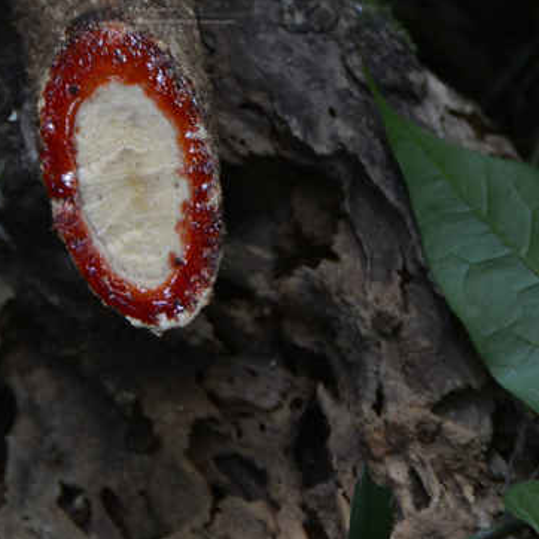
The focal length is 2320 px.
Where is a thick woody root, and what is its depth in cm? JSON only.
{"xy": [101, 34], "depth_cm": 48.3}
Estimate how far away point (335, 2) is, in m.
0.538
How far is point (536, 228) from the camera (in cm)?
49.8
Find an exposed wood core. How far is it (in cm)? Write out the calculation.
Pixel: (131, 174)
Edges: (93, 20), (167, 326)
Size in pixels = sqrt((167 - 93)**2 + (326 - 20)**2) = 315 px
True size ~ 6.5 cm
Distance = focal length * true size / size in pixels = 2320 * 6.5 / 315 = 47.9 cm
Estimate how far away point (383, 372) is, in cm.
50.6
